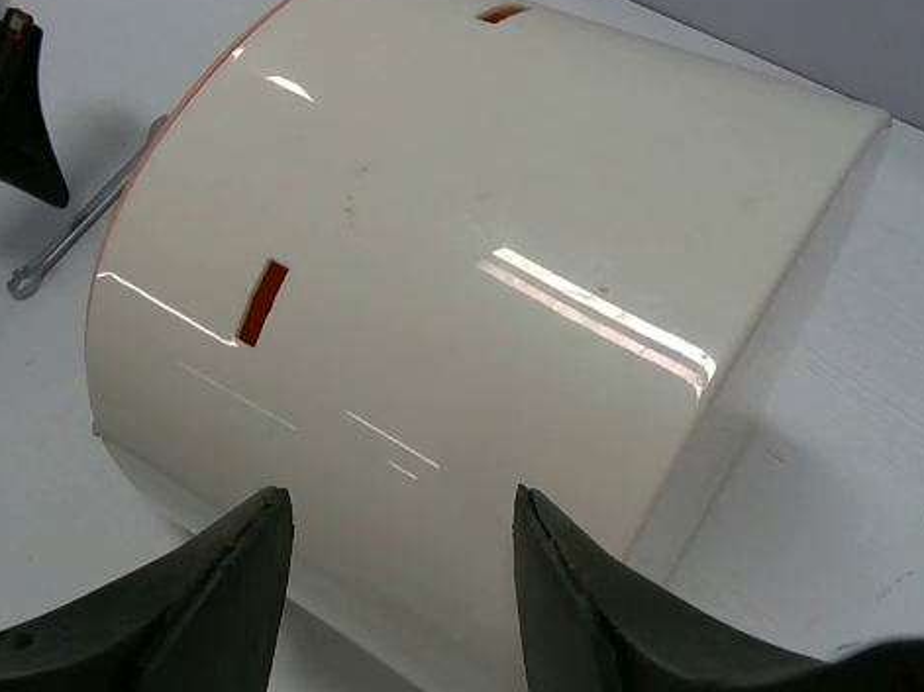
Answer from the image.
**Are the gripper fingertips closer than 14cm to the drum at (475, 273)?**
yes

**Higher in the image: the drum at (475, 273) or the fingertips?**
the drum at (475, 273)

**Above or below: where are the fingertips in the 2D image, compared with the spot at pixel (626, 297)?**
below

